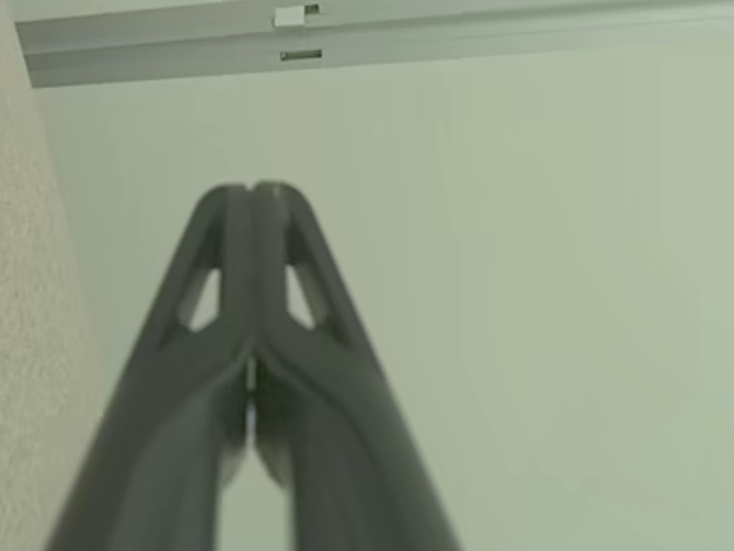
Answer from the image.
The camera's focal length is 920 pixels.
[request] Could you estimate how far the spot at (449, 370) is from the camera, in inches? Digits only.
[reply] 31.9
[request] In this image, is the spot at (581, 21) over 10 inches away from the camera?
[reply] Yes
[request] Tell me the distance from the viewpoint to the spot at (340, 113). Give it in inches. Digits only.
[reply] 26.8
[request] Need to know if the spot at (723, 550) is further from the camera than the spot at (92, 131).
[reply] Yes
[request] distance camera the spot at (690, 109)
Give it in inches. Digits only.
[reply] 26.4
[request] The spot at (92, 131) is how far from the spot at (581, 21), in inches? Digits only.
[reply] 14.5
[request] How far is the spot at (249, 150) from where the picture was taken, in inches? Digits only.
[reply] 27.6
